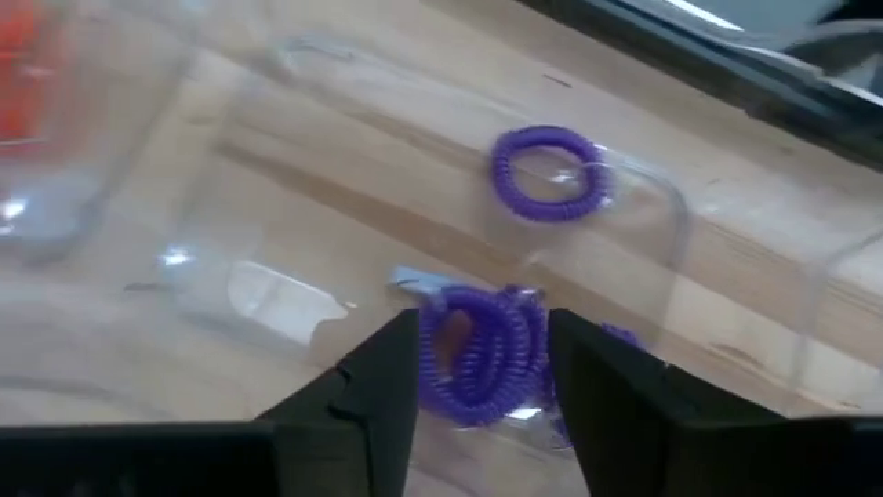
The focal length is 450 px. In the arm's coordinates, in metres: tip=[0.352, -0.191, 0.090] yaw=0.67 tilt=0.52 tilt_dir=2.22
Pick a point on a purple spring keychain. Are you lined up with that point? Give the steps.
Purple spring keychain: pixel (544, 211)
Going straight down, the gripper lands at: (468, 324)
Offset right in the image ≈ 0.038 m
Offset up in the image ≈ 0.054 m
Image right, in the arm's axes = (cos(yaw), sin(yaw)) = (cos(0.67), sin(0.67)) = (0.784, 0.621)
Image up, in the arm's axes = (-sin(yaw), cos(yaw)) = (-0.621, 0.784)
Move = offset right · image right + offset up · image up = 0.038 · (0.784, 0.621) + 0.054 · (-0.621, 0.784) = (-0.004, 0.066) m
Target = tip + move = (0.352, -0.191) + (-0.004, 0.066) = (0.348, -0.125) m
Distance to move = √((-0.004)² + 0.066²) = 0.066 m
Lined up (within 0.02 m)? 0.066 ≥ 0.02, so no
